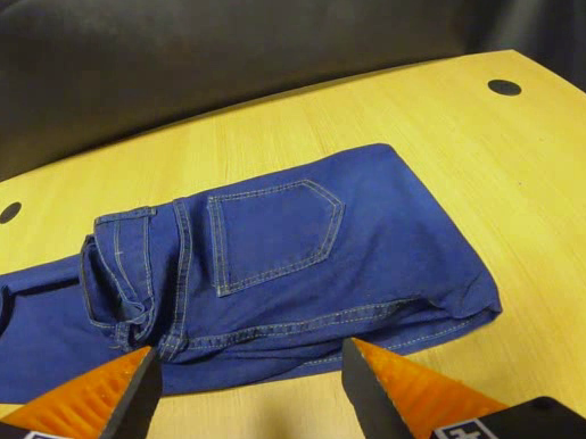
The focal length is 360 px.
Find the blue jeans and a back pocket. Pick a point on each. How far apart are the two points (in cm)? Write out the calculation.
Blue jeans: pixel (314, 255), depth ≈ 30.0 cm
Back pocket: pixel (273, 224), depth ≈ 34.1 cm
Gap across the image ≈ 4.2 cm
Depth gap = 34.1 − 30.0 = 4.1 cm
Total distance = √(gap across the image² + depth gap²) = √(4.2² + 4.1²) = 5.9 cm
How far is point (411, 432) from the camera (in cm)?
7.2
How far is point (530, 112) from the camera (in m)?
0.392
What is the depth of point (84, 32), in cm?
46.9
